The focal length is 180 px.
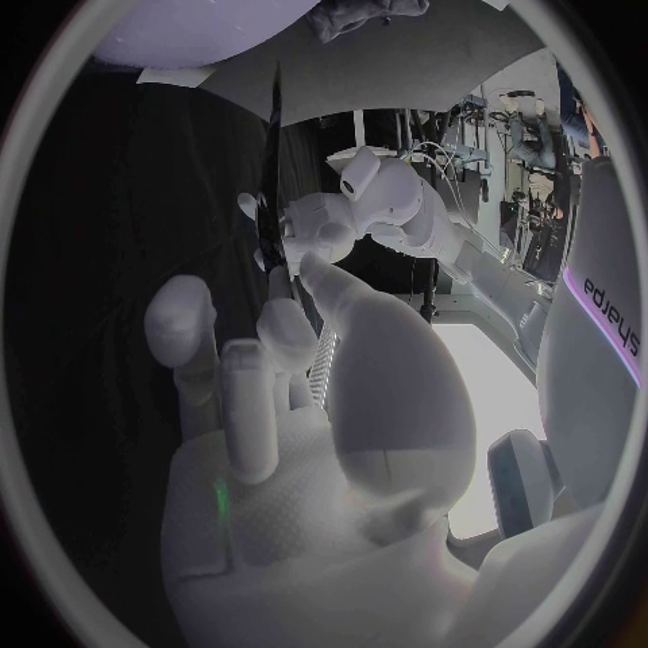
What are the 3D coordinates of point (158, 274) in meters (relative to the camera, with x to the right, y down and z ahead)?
(-0.520, -0.126, 0.442)

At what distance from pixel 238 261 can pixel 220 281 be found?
0.535 ft

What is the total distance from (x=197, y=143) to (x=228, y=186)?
24.4cm

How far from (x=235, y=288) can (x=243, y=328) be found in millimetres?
193

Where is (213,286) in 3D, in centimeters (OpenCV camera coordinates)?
(-46.3, -12.9, 71.4)

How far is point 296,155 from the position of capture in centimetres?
158.8

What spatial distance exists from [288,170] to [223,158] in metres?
0.918

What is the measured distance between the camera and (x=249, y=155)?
2.781 feet

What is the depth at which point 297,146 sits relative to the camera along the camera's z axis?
1.626m

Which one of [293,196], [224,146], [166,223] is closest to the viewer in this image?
[166,223]

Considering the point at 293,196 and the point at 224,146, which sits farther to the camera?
the point at 293,196

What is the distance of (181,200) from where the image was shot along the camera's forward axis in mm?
488

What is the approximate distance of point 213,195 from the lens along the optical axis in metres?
0.645

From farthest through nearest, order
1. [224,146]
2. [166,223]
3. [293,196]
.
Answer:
[293,196]
[224,146]
[166,223]

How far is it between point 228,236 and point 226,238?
0.81 inches

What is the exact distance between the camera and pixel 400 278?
9.375ft

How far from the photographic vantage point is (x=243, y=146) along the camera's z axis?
786 mm

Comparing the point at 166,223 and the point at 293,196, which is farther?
the point at 293,196

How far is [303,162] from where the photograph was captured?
180.9 centimetres

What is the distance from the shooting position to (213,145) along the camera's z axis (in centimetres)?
58.2

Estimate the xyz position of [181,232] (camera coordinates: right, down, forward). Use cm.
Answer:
(-49.9, -26.3, 51.4)

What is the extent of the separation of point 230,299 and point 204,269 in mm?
203
